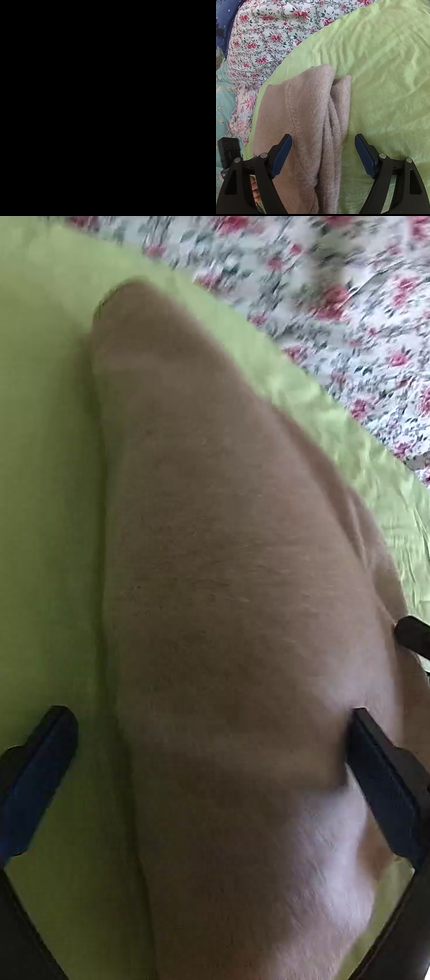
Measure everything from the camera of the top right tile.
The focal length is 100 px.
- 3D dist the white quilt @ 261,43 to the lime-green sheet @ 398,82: 463 millimeters
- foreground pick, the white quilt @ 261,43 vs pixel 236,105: the white quilt @ 261,43
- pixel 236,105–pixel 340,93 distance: 801 millimeters
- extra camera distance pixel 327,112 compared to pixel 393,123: 42 millimeters
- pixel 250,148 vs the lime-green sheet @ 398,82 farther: pixel 250,148
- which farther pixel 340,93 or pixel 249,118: pixel 249,118
